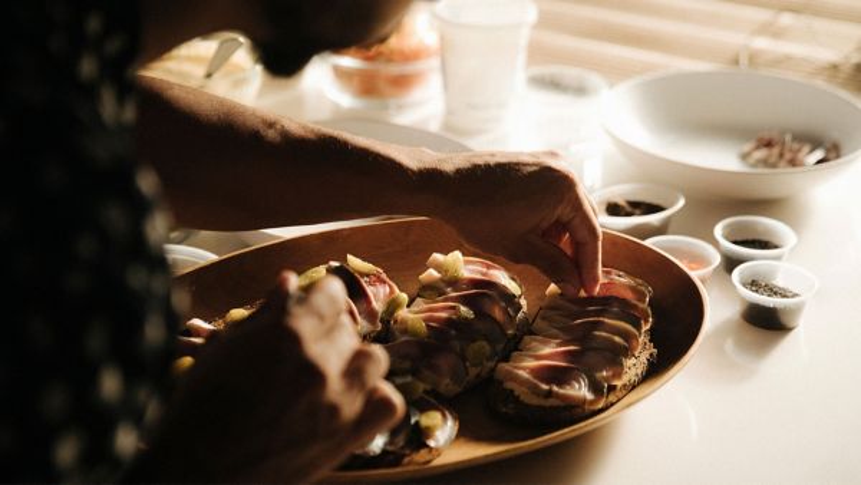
For a two-finger grasp, how wide is the slice of bread at (x=579, y=355)?
A. 0.18 meters B. 0.35 meters C. 0.09 meters D. 0.69 meters
Answer:
C
real length of the slice of bread at (x=579, y=355)?
A. 0.14 meters B. 0.31 meters
Answer:
A
